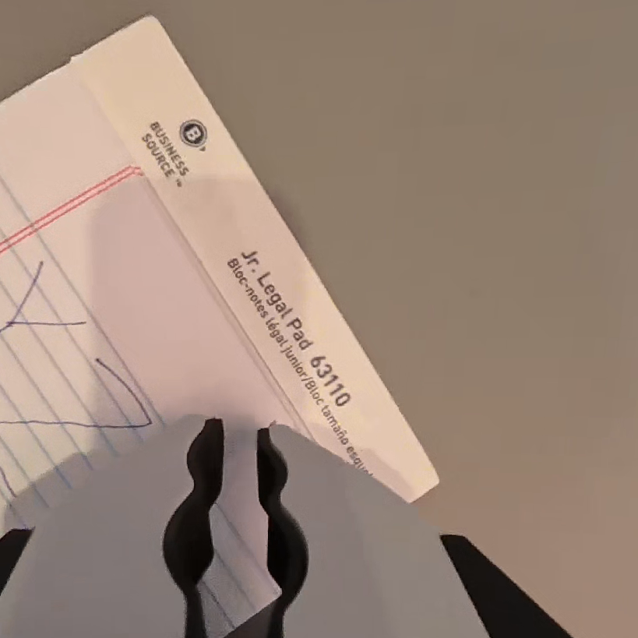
(1) Depth estimate for the spot at pixel 38,290, please.
Solution: 14.2 cm
(2) Checking: how far is the spot at pixel 141,314 from my camera right now?
Solution: 14.8 cm
(3) How do the spot at pixel 375,602 and the spot at pixel 368,267 compare, which is closer to the camera?
Solution: the spot at pixel 375,602
